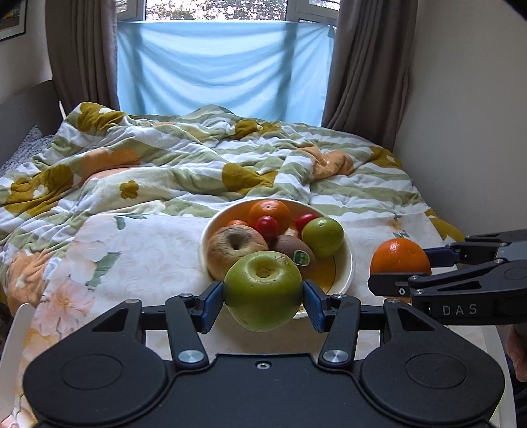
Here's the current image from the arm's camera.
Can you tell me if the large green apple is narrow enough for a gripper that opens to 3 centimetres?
no
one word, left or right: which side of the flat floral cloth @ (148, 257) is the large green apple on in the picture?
right
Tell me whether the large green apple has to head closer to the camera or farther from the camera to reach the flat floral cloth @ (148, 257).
farther
